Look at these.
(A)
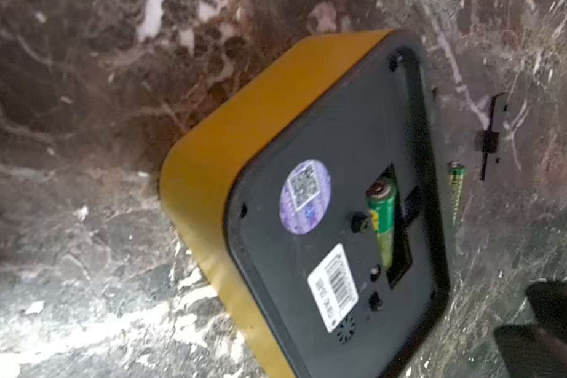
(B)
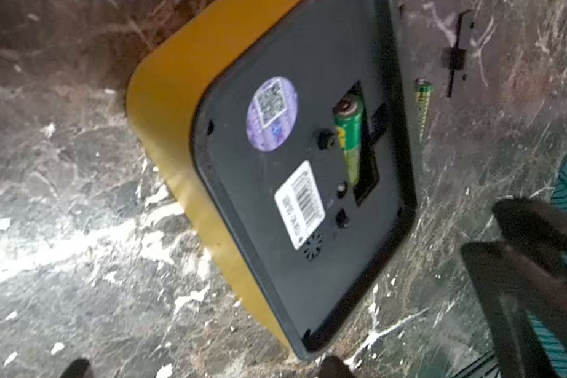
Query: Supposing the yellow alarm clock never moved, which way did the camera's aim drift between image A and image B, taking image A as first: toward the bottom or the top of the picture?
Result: The bottom.
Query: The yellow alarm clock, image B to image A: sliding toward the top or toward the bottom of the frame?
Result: Toward the bottom.
